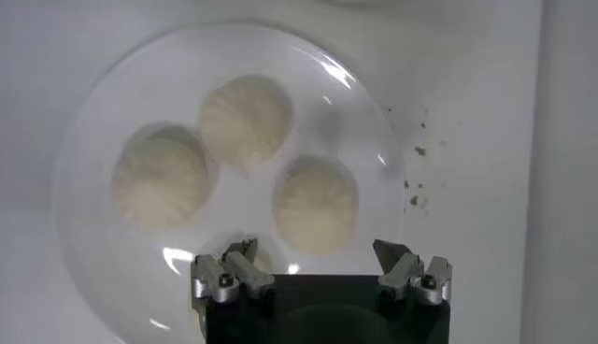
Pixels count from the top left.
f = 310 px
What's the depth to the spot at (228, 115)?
0.301 m, roughly.

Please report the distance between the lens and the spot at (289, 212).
The spot at (289, 212) sits about 0.309 m away.

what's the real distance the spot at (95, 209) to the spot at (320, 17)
~0.291 m

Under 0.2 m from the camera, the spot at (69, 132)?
No.

